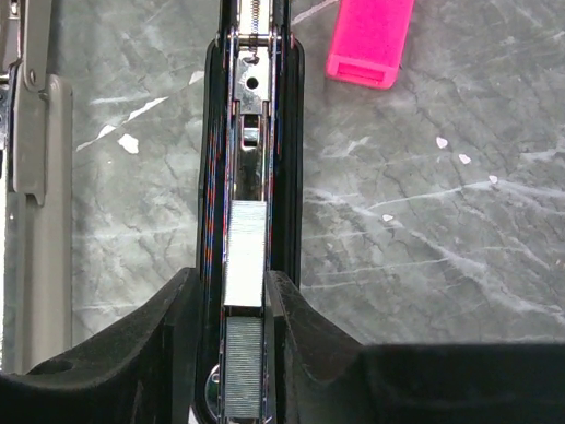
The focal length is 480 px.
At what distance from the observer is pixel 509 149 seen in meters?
0.187

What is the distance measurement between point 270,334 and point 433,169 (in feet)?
0.342

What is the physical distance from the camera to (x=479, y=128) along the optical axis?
0.187 meters

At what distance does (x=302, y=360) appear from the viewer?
0.075 m

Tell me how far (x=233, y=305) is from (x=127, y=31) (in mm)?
117

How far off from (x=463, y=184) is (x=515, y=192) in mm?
20

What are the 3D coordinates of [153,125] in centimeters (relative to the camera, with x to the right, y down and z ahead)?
(-5.1, -3.4, 18.6)

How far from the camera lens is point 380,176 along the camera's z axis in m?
0.186

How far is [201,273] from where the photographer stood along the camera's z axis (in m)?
0.160

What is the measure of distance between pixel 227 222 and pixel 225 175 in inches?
0.62

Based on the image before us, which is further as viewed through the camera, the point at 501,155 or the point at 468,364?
the point at 501,155

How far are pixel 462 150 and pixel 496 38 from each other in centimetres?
4.4

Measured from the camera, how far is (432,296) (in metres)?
0.187

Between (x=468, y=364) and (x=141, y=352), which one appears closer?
(x=468, y=364)

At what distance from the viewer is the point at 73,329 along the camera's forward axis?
0.187 metres

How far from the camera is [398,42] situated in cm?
17.1

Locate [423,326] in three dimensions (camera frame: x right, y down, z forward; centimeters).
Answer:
(5.4, 4.4, 18.7)

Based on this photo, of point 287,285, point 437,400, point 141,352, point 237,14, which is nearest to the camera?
point 437,400

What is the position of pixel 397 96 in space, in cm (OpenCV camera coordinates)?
(4.4, -4.4, 18.6)

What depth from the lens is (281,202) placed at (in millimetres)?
161

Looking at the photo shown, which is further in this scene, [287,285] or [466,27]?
[466,27]

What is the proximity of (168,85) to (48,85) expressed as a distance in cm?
4.6

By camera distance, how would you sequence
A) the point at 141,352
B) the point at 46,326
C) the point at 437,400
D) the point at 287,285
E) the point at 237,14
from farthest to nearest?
the point at 46,326, the point at 237,14, the point at 287,285, the point at 141,352, the point at 437,400
